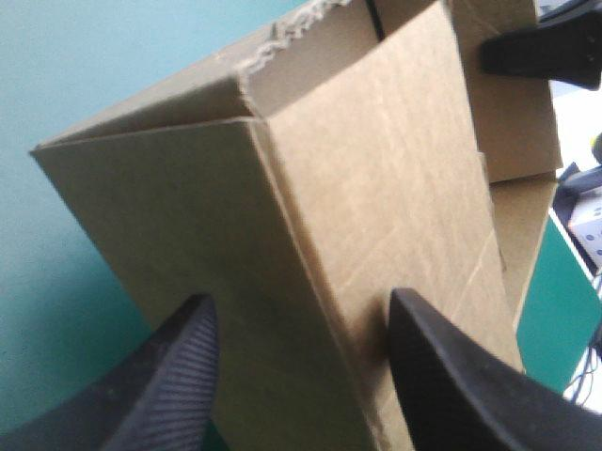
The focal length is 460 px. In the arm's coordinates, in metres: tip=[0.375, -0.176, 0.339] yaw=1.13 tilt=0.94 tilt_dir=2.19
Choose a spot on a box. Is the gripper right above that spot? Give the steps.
Box: at (297, 178)
Going straight down, the gripper lands at: (303, 324)
Gap right in the picture: about -0.020 m
Gap up in the picture: about 0.024 m
Picture right, in the arm's axes = (cos(yaw), sin(yaw)) = (cos(1.13), sin(1.13)) = (0.427, 0.904)
Picture up, in the arm's axes = (-sin(yaw), cos(yaw)) = (-0.904, 0.427)
Move = gap right * picture right + gap up * picture up = -0.020 * (0.427, 0.904) + 0.024 * (-0.904, 0.427) = (-0.030, -0.008) m
New position = tip + move = (0.375, -0.176) + (-0.030, -0.008) = (0.345, -0.184) m
Length of the move = sqrt((-0.030)^2 + (-0.008)^2) = 0.031 m
Lined up (within 0.02 m)? 0.031 >= 0.02, so no
